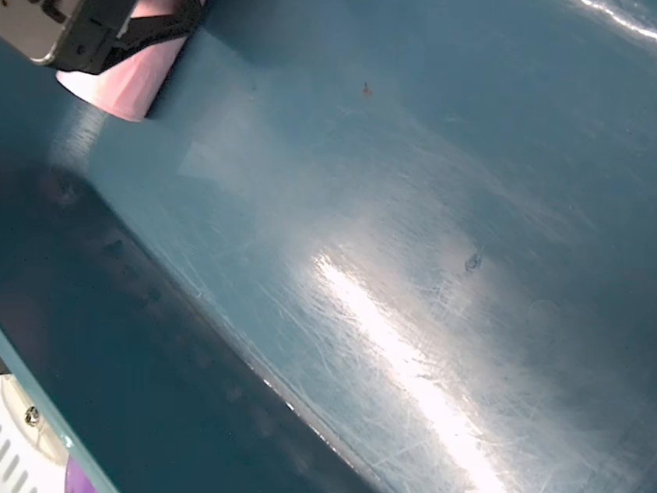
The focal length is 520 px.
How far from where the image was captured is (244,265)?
10.11 inches

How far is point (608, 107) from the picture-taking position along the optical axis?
0.607 ft

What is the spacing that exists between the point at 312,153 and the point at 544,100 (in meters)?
0.10

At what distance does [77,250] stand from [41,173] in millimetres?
54

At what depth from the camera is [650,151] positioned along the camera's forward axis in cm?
17.6

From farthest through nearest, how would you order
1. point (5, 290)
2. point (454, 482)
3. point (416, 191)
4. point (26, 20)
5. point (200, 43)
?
1. point (200, 43)
2. point (5, 290)
3. point (416, 191)
4. point (454, 482)
5. point (26, 20)

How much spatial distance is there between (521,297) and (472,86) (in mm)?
83

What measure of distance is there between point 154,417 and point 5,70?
180 mm

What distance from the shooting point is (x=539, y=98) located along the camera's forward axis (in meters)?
0.20

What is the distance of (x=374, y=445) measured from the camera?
0.706 feet

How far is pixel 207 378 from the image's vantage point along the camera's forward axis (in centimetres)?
24.0

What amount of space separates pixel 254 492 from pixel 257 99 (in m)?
0.17

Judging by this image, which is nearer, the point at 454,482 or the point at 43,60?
the point at 43,60

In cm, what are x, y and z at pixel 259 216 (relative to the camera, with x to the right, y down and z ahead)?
(-3.0, -1.3, 25.5)

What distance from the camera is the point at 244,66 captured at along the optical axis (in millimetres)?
268

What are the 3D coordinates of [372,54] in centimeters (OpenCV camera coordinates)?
(2.1, -7.9, 23.5)

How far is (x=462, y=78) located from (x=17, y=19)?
152 millimetres

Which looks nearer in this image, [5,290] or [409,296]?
[409,296]

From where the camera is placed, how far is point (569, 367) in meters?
0.18

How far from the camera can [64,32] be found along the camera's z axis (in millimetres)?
166

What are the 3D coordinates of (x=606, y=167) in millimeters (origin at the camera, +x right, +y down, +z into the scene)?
(104, -27, 183)

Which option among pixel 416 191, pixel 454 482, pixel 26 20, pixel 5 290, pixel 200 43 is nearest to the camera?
pixel 26 20

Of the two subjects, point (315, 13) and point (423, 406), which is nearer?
point (423, 406)
